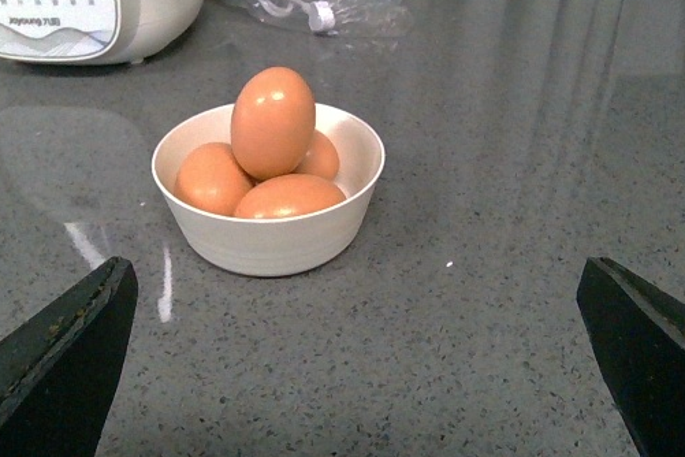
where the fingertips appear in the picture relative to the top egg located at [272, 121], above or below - Below.
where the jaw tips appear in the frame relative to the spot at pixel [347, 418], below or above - Above.
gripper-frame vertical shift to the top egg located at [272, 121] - 0.048 m down.
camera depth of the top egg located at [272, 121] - 0.258 m.
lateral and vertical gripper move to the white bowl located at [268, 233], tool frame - 0.023 m left, 0.079 m down.
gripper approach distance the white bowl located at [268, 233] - 0.110 m.
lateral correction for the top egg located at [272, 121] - Left.
